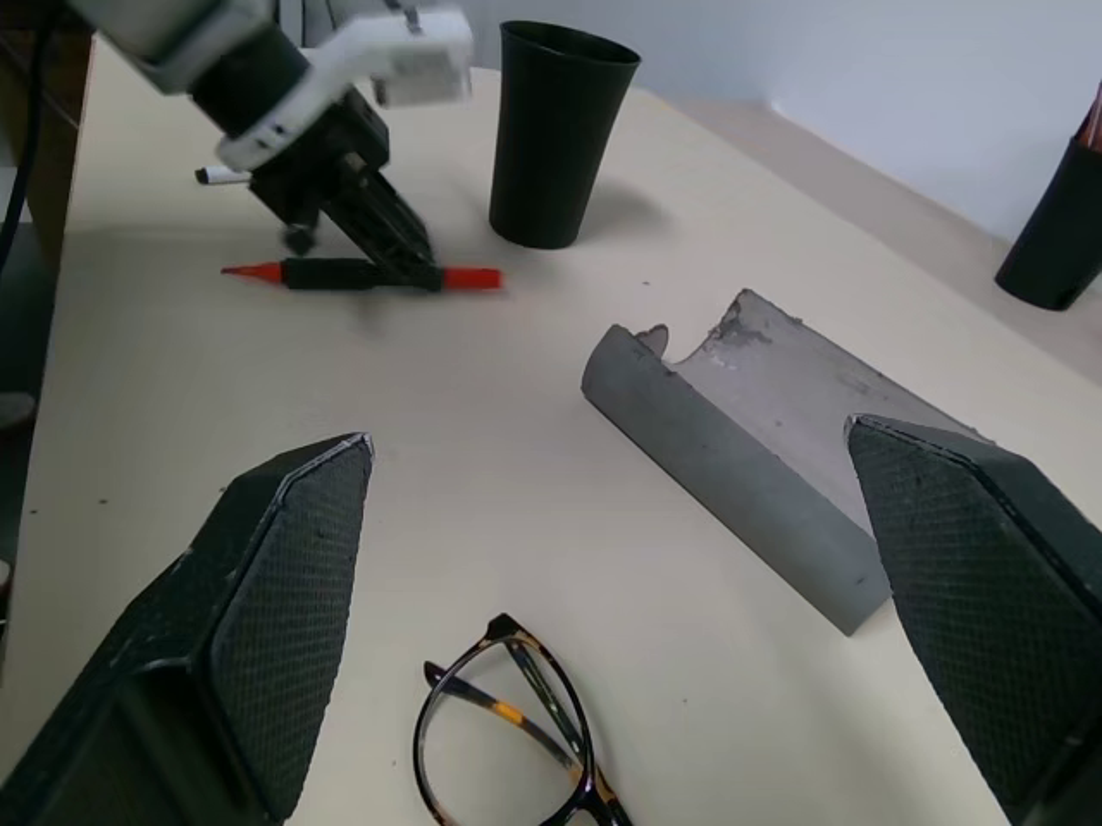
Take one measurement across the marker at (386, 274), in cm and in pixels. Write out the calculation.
Physical span: about 13.4 cm
Endpoints: (233, 274), (501, 274)
Apparent span = 501 - 233 = 268 px
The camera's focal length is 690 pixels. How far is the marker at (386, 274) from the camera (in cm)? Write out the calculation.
Distance from the camera = focal length * physical span / apparent span = 690 * 13.4 / 268 = 34.5 cm
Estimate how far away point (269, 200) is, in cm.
30.4
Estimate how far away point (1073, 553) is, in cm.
6.2
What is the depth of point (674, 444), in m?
0.281
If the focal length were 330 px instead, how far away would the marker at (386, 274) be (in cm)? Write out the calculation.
Distance from the camera = focal length * physical span / apparent span = 330 * 13.4 / 268 = 16.5 cm
